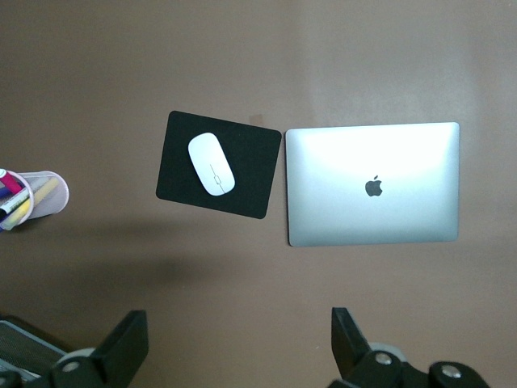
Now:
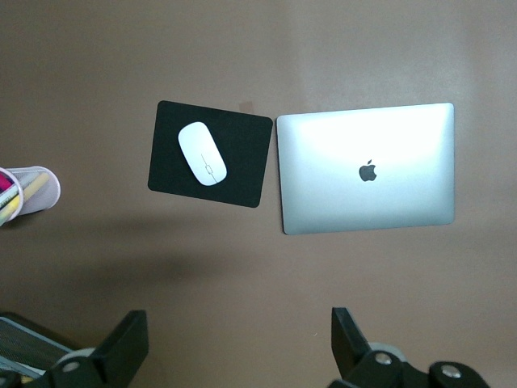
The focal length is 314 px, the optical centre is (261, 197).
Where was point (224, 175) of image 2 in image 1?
[232, 186]
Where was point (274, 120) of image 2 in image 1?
[283, 133]
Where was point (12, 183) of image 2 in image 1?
[23, 187]
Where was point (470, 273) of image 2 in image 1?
[472, 290]
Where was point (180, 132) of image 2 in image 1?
[190, 142]
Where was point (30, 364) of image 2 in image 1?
[27, 369]
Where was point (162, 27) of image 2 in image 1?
[177, 39]
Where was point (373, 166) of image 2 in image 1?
[379, 182]
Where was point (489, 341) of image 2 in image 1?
[490, 359]
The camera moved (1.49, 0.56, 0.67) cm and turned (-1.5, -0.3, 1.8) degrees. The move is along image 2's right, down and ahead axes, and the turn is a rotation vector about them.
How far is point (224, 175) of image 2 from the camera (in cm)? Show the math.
Same point in image 1: (232, 186)
Lens distortion: small
Corrected for the turn = (232, 186) rotated by (1.5, 0.3, -1.8) degrees = (233, 179)
Disparity in x = 233 - 224 = 9 px, too small to triangulate
Estimated depth: about 55.3 cm
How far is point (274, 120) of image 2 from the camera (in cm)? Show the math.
Same point in image 1: (283, 133)
Lens distortion: small
Corrected for the turn = (283, 133) rotated by (1.5, 0.3, -1.8) degrees = (283, 124)
Disparity in x = 283 - 274 = 9 px, too small to triangulate
Estimated depth: about 54.8 cm
